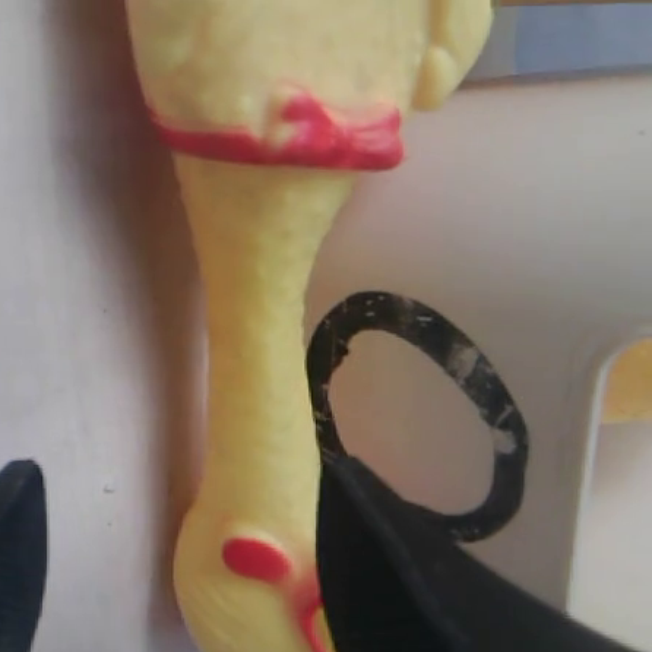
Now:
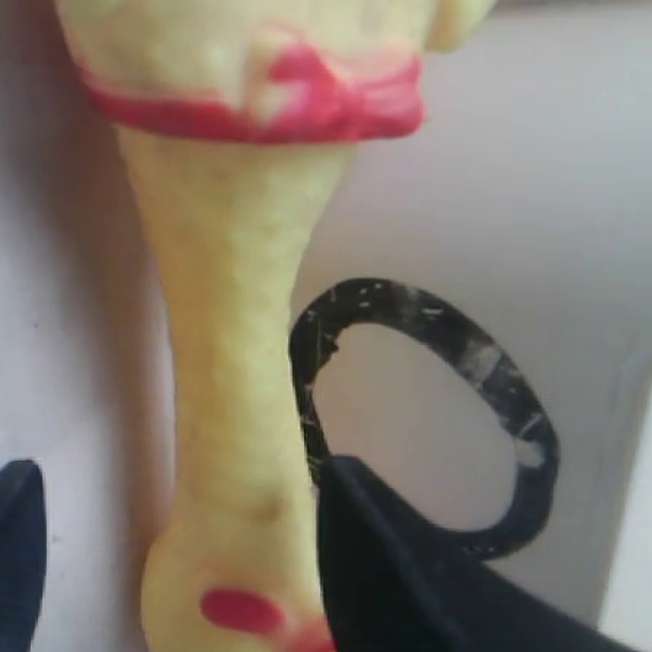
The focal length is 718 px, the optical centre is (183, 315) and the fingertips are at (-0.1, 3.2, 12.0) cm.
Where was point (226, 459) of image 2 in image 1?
[248, 424]
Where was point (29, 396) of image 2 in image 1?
[93, 364]
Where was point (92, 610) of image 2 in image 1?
[133, 561]
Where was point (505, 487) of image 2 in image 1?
[485, 472]
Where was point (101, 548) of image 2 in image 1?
[143, 504]
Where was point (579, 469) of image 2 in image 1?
[544, 455]
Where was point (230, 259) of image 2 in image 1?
[255, 257]
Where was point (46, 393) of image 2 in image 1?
[106, 364]
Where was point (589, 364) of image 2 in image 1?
[549, 361]
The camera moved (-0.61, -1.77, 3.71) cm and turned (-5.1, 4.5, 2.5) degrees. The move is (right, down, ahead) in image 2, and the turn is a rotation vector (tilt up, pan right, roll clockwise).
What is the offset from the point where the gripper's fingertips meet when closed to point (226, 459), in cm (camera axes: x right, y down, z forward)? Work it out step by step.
Match in image 1: (248, 424)
Lens distortion: small
Without the rotation = (248, 424) rotated by (5.1, -4.5, -2.5) degrees = (194, 357)
Disparity in y = 357 − 459 = -102 px
Pixels from centre = 357 − 315 = 42 px
Depth = (focal length × move down − pixels from centre × move ahead) / disparity = (718 × (-1.77) − 42 × 3.71) / (-102) = (-1270.86 − 155.82) / (-102) = -1426.68 / (-102) = 14.0 cm
Right of the camera = (x − centre x) × depth / focal length = (226 − 183) × 14.0 / 718 = 0.8 cm
Down from the camera = (y − centre y) × depth / focal length = (459 − 315) × 14.0 / 718 = 2.8 cm
From the fingertips = (right, down, depth) − fingertips = (0.8, 2.8, 14.0) − (-0.1, 3.2, 12.0) = (0.9, -0.4, 2.0) cm
Between the fingers? no
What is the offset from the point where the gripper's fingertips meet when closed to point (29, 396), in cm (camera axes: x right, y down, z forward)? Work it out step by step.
Match in image 1: (93, 364)
Lens distortion: small
Without the rotation = (93, 364) rotated by (5.1, -4.5, -2.5) degrees = (36, 305)
Disparity in y = 305 − 396 = -91 px
Pixels from centre = 305 − 315 = -10 px
Depth = (focal length × move down − pixels from centre × move ahead) / disparity = (718 × (-1.77) − (-10) × 3.71) / (-91) = (-1270.86 − (-37.1)) / (-91) = -1233.76 / (-91) = 13.6 cm
Right of the camera = (x − centre x) × depth / focal length = (29 − 183) × 13.6 / 718 = -2.9 cm
Down from the camera = (y − centre y) × depth / focal length = (396 − 315) × 13.6 / 718 = 1.5 cm
From the fingertips = (right, down, depth) − fingertips = (-2.9, 1.5, 13.6) − (-0.1, 3.2, 12.0) = (-2.8, -1.7, 1.6) cm
Between the fingers? no
